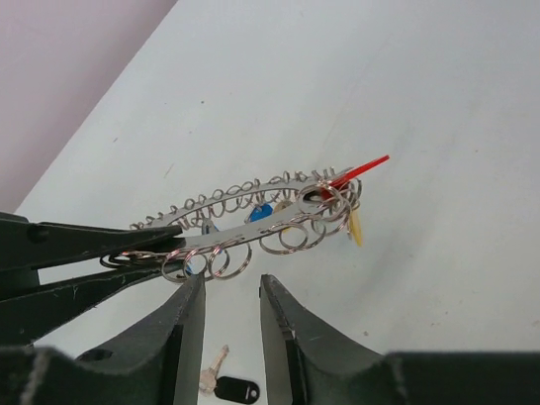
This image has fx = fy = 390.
Right now, the silver key seen at (209, 375) is 28 centimeters from the gripper tips.
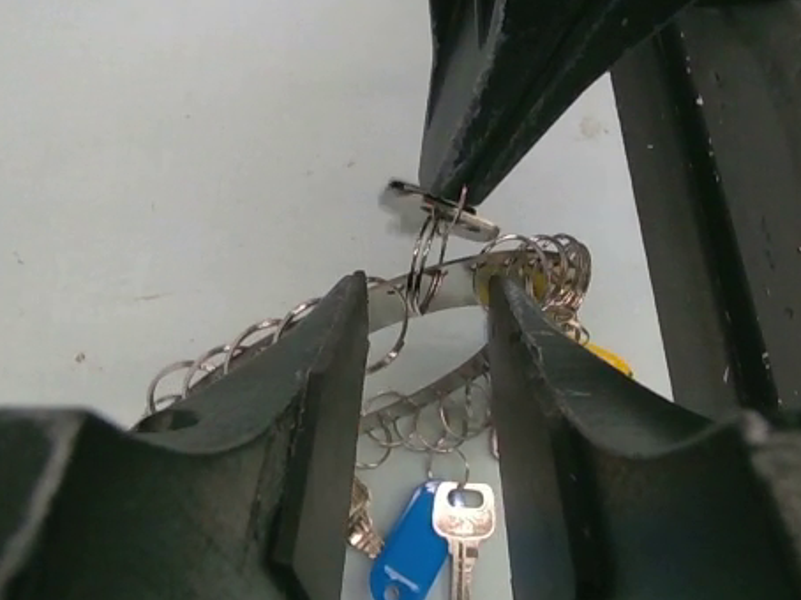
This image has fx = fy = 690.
Right now, the small silver key seen at (464, 517) is 15 centimeters from the gripper tips.
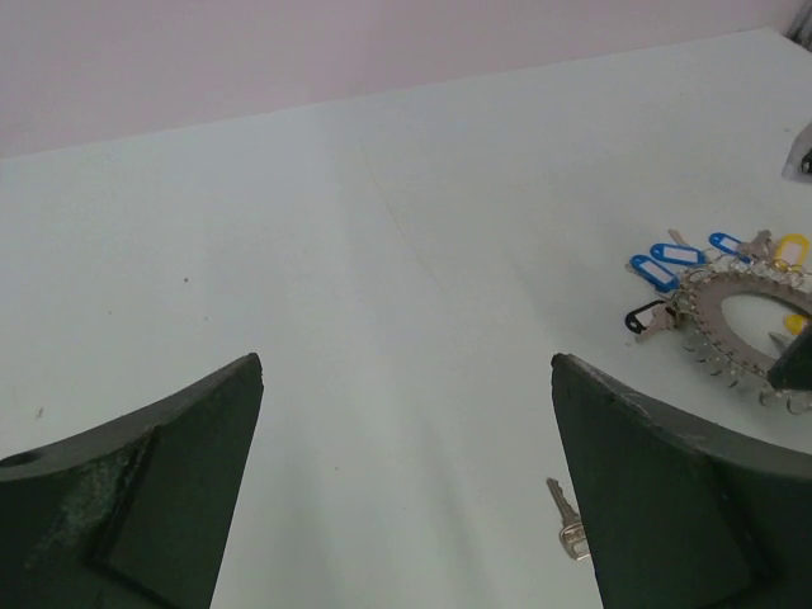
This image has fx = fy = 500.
Right now, the yellow tag seen at (793, 322) is 43 centimeters from the gripper tips.
